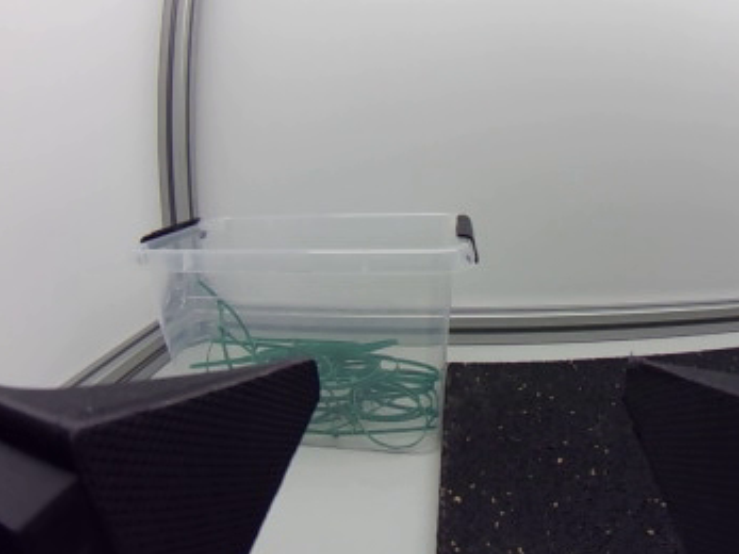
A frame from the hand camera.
Q: distance from camera to the surface at (301, 518)?
A: Roughly 31.0 centimeters.
Q: How far does the camera sit from the surface at (258, 278)?
A: Roughly 34.7 centimeters from the viewpoint.
Q: Does the surface at (167, 199) fall at a range of less than 50 centimeters from the camera?
A: Nope
Q: What's the camera depth reading for the surface at (490, 365)?
A: Somewhere near 50.6 centimeters.
Q: Relative to the camera, is the surface at (701, 231) nearer than the surface at (418, 414)?
A: Nope
